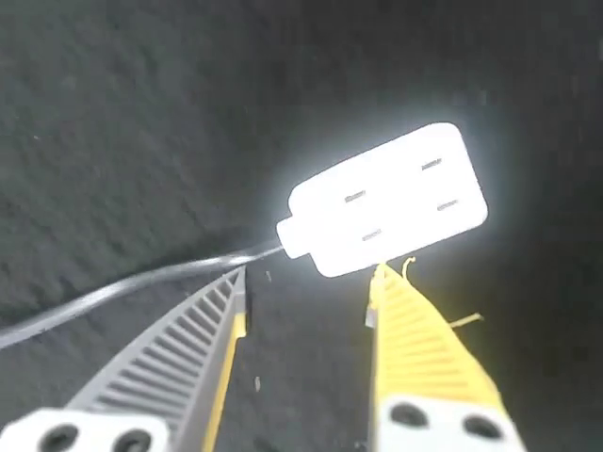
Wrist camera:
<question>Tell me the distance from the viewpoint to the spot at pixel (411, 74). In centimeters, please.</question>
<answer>13</answer>
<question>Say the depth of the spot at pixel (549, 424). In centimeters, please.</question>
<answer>16</answer>
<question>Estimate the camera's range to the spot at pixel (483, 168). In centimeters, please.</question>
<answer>14</answer>
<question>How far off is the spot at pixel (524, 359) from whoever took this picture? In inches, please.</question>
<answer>6</answer>
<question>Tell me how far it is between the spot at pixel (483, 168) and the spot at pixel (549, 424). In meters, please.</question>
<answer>0.10</answer>
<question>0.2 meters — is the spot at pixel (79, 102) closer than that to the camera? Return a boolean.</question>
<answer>true</answer>
